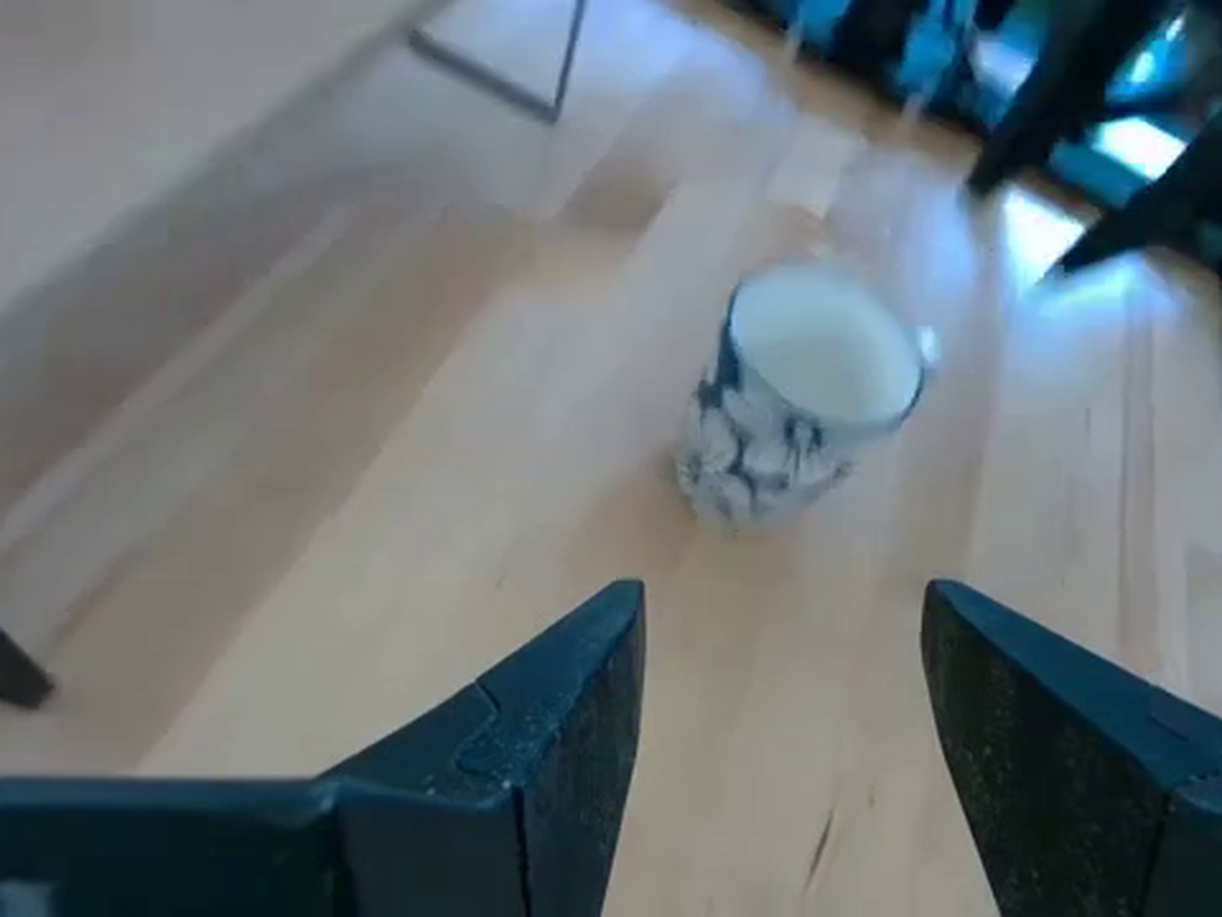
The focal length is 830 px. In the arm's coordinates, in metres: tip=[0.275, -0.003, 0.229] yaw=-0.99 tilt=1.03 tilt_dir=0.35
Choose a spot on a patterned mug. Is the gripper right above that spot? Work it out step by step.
Patterned mug: pixel (818, 373)
Spot straight below the gripper: (494, 895)
Error right in the image ≈ 0.087 m
Error up in the image ≈ 0.181 m
Image right, in the arm's axes = (cos(yaw), sin(yaw)) = (cos(-0.99), sin(-0.99)) = (0.549, -0.836)
Image up, in the arm's axes = (-sin(yaw), cos(yaw)) = (0.836, 0.549)
Move = error right · image right + error up · image up = 0.087 · (0.549, -0.836) + 0.181 · (0.836, 0.549) = (0.199, 0.027) m
Target = tip + move = (0.275, -0.003) + (0.199, 0.027) = (0.474, 0.024) m
Distance to move = √(0.199² + 0.027²) = 0.201 m
Lined up (within 0.02 m)? 0.201 ≥ 0.02, so no
